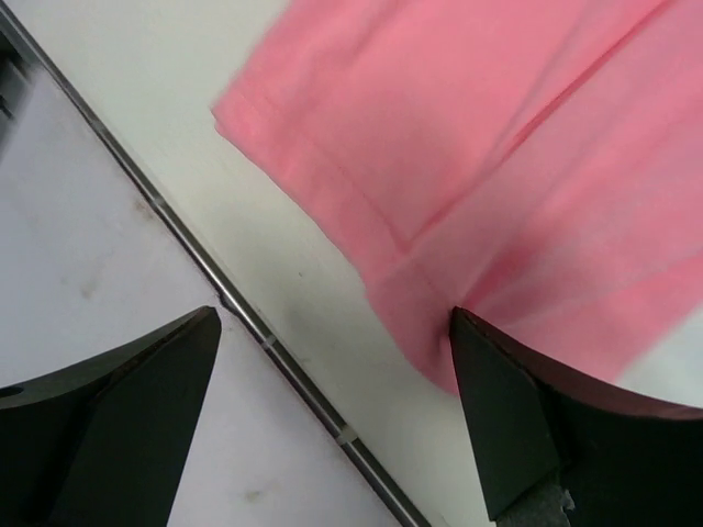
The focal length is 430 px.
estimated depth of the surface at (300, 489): 25 cm
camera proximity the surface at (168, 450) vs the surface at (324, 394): the surface at (168, 450)
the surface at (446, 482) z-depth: 21 cm
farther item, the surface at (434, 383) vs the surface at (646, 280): the surface at (434, 383)
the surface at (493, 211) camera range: 17 cm
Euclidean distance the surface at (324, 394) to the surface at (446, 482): 8 cm
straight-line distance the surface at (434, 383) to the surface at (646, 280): 10 cm
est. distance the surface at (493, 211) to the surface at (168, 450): 14 cm
